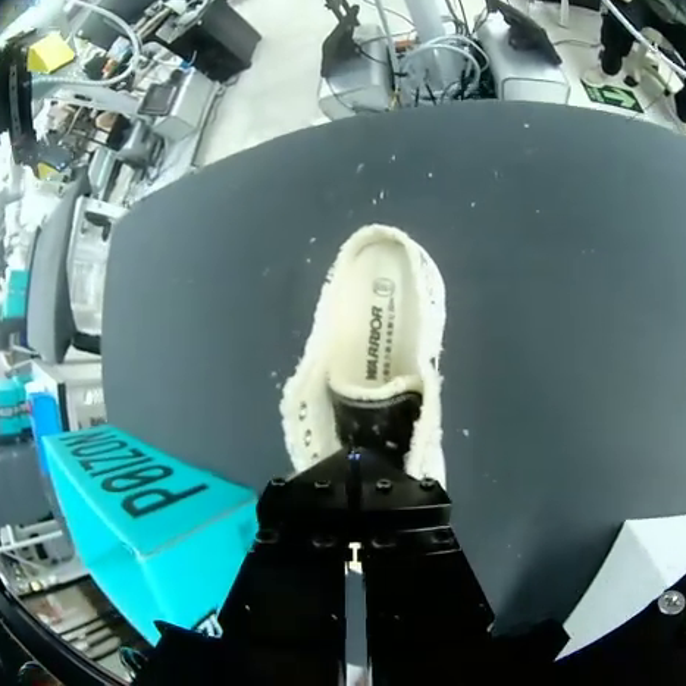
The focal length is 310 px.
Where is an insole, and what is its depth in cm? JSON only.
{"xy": [375, 307], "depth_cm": 21.3}
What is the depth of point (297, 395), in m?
0.16
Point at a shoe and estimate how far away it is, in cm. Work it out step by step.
Location: (348, 403)
Endpoints: (304, 355), (439, 355)
Apparent size = 439 - 304 = 135 px
Physical size: about 7.5 cm
Distance = focal length * physical size / apparent size = 310 * 7.5 / 135 = 17.2 cm
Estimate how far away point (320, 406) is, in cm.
17.1
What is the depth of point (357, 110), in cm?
80.7
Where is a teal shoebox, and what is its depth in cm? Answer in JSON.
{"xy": [162, 531], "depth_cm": 19.2}
